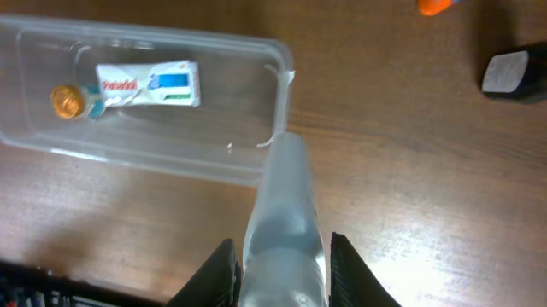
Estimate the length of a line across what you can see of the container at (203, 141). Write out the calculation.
Real size ≈ 18.8 cm
Opposite edges: (133, 165), (149, 27)
Size in the image = √((149 - 133)² + (165 - 27)²) = 139 px
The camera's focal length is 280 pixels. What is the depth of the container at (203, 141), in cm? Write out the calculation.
Distance = focal length × real size / size in the image = 280 × 18.8 / 139 = 37.9 cm
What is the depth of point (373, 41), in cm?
30.9
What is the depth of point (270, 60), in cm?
33.0
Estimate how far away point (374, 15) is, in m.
0.302
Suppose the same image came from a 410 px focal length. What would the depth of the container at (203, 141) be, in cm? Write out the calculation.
Distance = focal length × real size / size in the image = 410 × 18.8 / 139 = 55.5 cm
